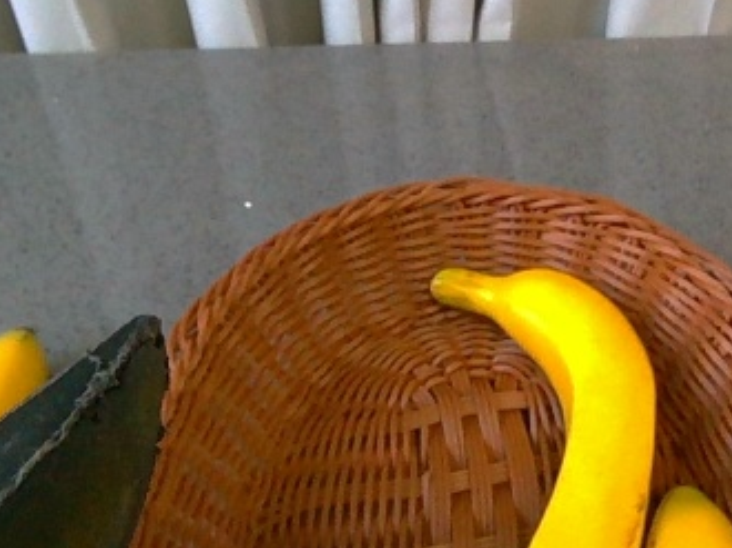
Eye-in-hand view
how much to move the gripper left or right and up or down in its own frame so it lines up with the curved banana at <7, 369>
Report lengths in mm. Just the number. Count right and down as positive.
[-193, 188]
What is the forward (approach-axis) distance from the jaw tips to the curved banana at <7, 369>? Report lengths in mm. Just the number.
188
